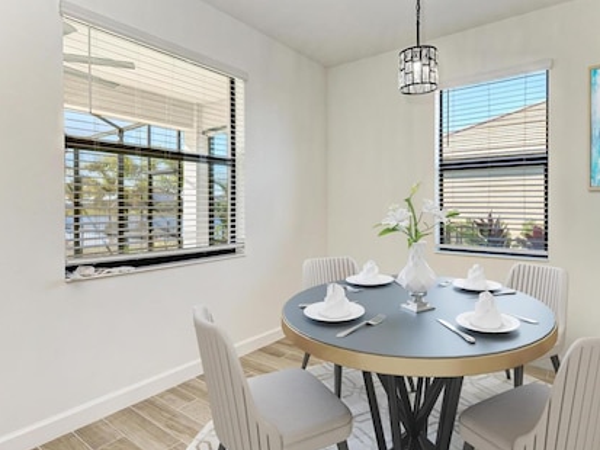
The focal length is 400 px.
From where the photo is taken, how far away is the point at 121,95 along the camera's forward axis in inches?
100

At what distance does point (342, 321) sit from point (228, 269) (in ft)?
5.92

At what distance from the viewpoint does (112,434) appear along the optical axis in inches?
91.7

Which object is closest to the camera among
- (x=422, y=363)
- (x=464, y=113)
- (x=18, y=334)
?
(x=422, y=363)

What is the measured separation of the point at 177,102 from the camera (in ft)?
9.46

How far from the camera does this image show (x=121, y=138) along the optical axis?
254 centimetres

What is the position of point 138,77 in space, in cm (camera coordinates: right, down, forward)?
(-105, -98, 263)

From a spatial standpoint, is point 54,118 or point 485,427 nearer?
point 485,427

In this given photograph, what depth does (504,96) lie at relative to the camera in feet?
10.3

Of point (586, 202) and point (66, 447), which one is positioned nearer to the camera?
point (66, 447)

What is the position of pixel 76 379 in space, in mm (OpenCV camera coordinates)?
(-1271, 878, 2405)

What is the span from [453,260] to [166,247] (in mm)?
2352

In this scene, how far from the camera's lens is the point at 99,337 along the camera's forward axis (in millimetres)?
2503

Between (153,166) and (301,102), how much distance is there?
70.2 inches

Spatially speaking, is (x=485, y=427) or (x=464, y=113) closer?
(x=485, y=427)

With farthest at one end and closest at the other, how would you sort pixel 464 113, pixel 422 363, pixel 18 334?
pixel 464 113
pixel 18 334
pixel 422 363

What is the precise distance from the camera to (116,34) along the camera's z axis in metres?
2.47

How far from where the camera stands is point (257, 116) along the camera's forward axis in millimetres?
3476

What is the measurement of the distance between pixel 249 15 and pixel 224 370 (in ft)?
9.11

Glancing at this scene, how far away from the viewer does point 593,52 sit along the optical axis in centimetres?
266

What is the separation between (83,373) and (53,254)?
28.7 inches

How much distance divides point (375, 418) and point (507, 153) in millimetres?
2398

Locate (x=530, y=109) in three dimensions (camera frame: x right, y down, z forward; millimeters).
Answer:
(1855, -929, 3017)
